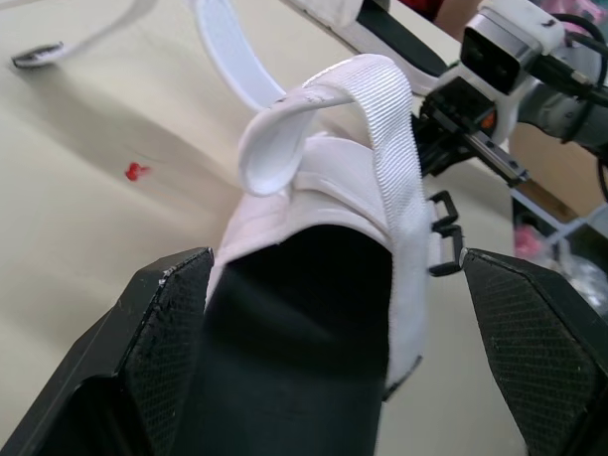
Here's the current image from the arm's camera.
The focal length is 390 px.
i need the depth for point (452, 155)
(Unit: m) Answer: Approximately 0.281 m.
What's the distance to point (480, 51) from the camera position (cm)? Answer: Roughly 23.3 cm from the viewpoint.
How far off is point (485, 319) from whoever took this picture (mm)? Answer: That's 91 mm.
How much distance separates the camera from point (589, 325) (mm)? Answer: 63 mm, roughly.
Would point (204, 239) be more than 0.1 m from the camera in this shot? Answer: yes
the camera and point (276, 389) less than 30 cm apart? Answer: yes
